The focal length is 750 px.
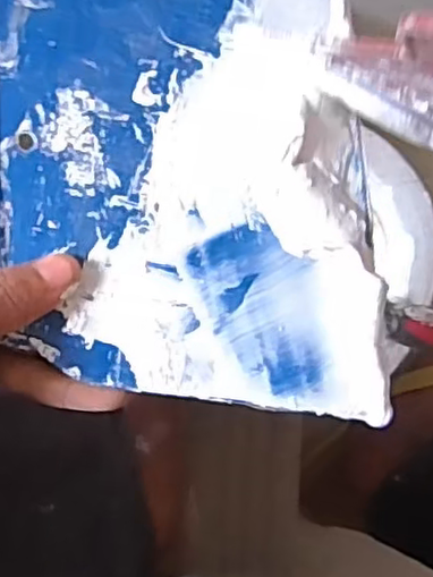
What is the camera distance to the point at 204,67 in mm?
290

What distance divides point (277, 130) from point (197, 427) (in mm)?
303

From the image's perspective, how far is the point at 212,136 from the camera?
0.290m

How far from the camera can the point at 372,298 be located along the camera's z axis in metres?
0.288

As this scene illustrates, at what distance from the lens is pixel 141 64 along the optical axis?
0.283 meters

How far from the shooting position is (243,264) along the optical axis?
0.946 feet

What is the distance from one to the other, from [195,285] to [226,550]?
0.323 meters

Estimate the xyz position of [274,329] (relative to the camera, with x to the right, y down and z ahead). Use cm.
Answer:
(2.2, 1.5, 28.7)

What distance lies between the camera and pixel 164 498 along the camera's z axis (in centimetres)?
46.3

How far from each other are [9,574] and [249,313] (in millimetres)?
123

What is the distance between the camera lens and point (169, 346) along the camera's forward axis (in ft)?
0.911

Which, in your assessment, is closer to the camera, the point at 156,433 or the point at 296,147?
the point at 296,147

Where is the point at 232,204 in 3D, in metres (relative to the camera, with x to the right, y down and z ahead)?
(0.006, -0.032, 0.289)

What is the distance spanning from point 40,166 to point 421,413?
1.625 ft

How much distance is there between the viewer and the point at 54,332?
0.884 feet

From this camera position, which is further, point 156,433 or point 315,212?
point 156,433

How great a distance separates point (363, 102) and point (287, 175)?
0.040m

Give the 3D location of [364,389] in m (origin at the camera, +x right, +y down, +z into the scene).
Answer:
(0.056, 0.038, 0.291)

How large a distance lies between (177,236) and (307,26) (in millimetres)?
102

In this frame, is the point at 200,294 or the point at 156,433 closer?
the point at 200,294

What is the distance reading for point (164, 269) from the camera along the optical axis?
0.920 ft
